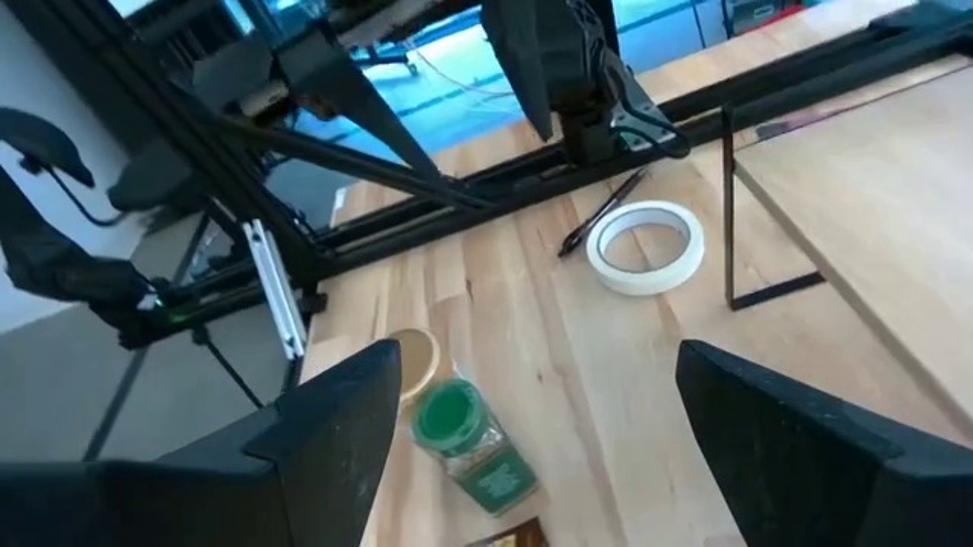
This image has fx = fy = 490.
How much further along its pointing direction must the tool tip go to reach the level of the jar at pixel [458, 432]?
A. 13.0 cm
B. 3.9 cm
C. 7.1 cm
A
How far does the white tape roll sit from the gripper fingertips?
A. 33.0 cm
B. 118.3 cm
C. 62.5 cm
A
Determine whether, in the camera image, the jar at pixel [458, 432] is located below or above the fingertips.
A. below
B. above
A
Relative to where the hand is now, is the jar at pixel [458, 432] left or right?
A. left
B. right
A
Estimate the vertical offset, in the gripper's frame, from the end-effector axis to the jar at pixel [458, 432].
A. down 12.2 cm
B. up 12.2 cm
A
